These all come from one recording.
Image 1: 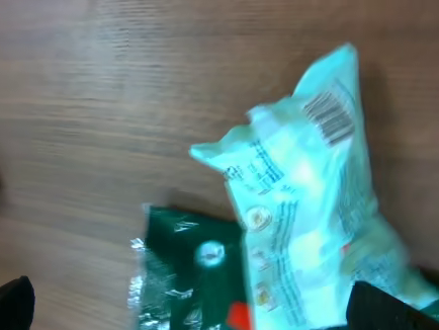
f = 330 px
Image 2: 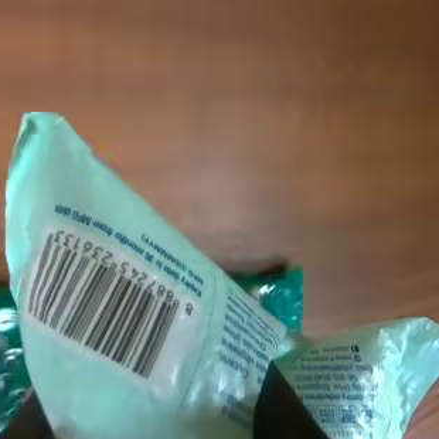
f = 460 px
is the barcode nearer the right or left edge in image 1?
right
